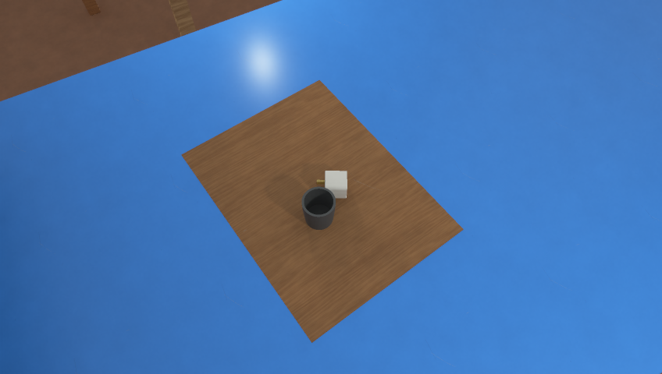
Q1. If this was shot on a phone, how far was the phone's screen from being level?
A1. 30 degrees

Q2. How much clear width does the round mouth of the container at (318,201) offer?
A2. 5.0cm

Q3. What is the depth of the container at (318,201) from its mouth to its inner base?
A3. 5.2cm

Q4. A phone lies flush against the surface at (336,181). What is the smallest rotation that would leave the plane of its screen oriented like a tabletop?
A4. 0 degrees

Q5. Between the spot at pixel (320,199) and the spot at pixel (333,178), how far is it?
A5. 4.4cm

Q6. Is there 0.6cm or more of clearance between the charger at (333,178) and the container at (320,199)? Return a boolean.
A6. true

